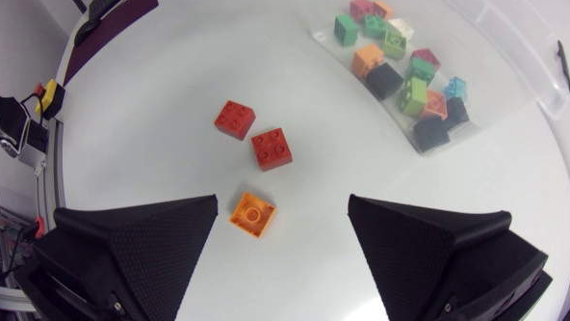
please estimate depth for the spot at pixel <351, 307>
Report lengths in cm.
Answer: Around 17.1 centimeters
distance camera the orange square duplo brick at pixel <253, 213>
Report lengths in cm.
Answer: Around 19.4 centimeters
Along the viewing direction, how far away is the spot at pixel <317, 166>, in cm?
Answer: Around 21.8 centimeters
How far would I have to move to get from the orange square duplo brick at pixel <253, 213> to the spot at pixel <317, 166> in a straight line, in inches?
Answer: Around 3.1 inches
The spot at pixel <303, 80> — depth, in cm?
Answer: Around 25.1 centimeters
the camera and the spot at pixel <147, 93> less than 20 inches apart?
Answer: Yes
